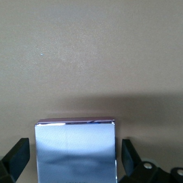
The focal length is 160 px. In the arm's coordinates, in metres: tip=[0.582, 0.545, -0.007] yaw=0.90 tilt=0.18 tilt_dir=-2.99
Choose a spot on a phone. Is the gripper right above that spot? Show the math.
Phone: at (75, 150)
Where the gripper would land: (77, 143)
Gap right in the picture ≈ 0.002 m
Gap up in the picture ≈ -0.001 m
Picture right, in the arm's axes = (cos(yaw), sin(yaw)) = (cos(0.90), sin(0.90)) = (0.622, 0.783)
Picture up, in the arm's axes = (-sin(yaw), cos(yaw)) = (-0.783, 0.622)
Move = gap right × picture right + gap up × picture up = 0.002 × (0.622, 0.783) + (-0.001) × (-0.783, 0.622) = (0.002, 0.001) m
New position = tip + move = (0.582, 0.545) + (0.002, 0.001) = (0.584, 0.546) m
Length of the move = √(0.002² + 0.001²) = 0.002 m
Lined up (within 0.02 m)? 0.002 < 0.02, so yes
